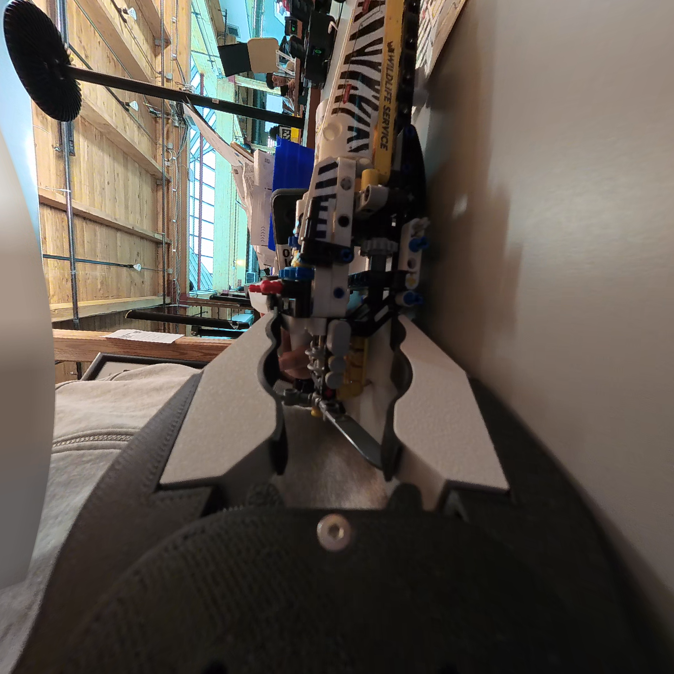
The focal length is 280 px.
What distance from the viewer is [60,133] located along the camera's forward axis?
3128mm

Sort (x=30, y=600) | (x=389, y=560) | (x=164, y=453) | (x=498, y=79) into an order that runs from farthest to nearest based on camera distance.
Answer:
1. (x=30, y=600)
2. (x=498, y=79)
3. (x=164, y=453)
4. (x=389, y=560)

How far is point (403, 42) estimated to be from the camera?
121mm

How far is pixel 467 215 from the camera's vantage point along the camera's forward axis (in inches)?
4.30

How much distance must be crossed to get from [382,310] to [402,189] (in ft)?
0.173

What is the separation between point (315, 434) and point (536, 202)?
21.0cm

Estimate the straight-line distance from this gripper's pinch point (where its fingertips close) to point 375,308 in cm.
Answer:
2.8

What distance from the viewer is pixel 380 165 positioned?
0.394 ft

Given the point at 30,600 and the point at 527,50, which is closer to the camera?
the point at 527,50

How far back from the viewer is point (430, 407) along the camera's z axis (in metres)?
0.080

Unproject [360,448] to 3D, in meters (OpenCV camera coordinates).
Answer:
(0.012, 0.055, 0.141)

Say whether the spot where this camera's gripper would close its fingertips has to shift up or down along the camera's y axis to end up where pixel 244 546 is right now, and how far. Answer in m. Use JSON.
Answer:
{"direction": "down", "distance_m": 0.050}

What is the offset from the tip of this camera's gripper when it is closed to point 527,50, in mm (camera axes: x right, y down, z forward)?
(58, -73, -67)

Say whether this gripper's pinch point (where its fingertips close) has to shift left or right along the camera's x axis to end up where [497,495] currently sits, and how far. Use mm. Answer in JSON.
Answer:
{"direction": "right", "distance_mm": 34}

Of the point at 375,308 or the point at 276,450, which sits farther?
the point at 375,308

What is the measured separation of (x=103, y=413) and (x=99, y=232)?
5.231 metres

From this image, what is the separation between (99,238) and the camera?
4087mm

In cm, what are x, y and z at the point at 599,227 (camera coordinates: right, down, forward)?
(5.8, -2.4, 6.3)

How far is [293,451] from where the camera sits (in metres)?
0.219

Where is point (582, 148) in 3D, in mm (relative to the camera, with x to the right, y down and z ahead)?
(59, -45, 67)

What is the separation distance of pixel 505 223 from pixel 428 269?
48 mm

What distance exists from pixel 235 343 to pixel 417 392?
67 mm

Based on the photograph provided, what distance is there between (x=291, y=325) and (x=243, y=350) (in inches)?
1.33

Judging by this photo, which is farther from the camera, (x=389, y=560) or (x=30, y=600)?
(x=30, y=600)

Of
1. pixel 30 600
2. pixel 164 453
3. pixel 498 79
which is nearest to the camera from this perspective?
pixel 164 453

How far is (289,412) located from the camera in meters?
0.254

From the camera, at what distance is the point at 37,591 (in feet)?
0.489
